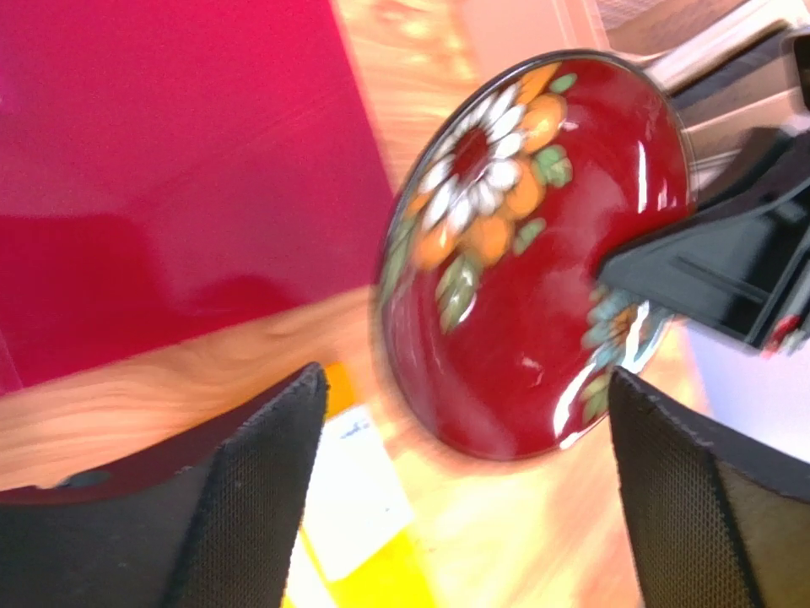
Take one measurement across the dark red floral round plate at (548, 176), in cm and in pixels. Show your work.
True size ~ 14.5 cm
Edge pixels: (487, 458), (576, 51)
Size in pixels = sqrt((576 - 487)**2 + (458 - 51)**2) = 417 px
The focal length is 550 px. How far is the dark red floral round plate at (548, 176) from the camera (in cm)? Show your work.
Distance from the camera = focal length * true size / size in pixels = 550 * 14.5 / 417 = 19.1 cm
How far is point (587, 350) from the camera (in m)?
0.22
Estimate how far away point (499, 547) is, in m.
0.38
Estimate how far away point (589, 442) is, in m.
0.50
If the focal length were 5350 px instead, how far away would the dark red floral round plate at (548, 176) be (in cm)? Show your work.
Distance from the camera = focal length * true size / size in pixels = 5350 * 14.5 / 417 = 186.0 cm
